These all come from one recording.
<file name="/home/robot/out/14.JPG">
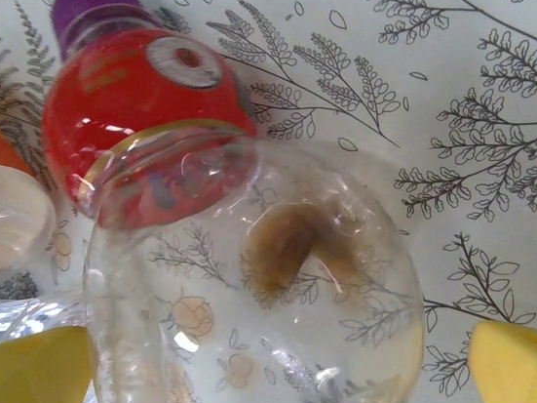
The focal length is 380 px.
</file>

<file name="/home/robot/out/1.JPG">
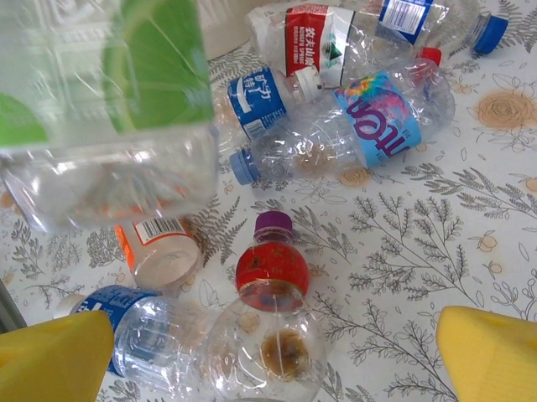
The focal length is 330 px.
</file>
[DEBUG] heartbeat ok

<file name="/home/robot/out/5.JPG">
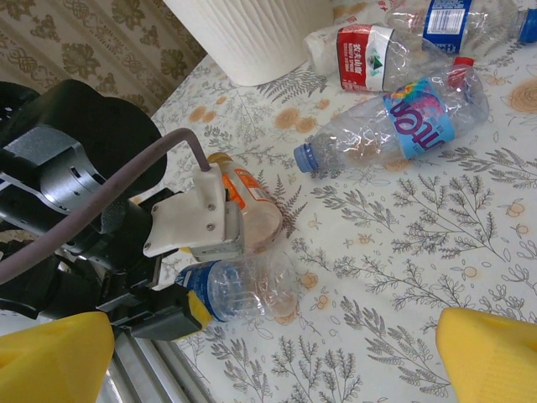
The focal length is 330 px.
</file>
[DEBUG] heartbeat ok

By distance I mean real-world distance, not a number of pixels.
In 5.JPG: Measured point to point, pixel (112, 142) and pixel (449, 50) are 37.8 cm apart.
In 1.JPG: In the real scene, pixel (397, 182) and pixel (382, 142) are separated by 4.6 cm, point to point.
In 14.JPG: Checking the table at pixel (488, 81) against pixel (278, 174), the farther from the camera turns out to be pixel (278, 174).
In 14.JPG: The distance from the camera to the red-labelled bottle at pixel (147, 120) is 9.5 cm.
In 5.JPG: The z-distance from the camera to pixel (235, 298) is 31.4 cm.
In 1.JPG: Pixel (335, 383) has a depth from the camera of 23.2 cm.
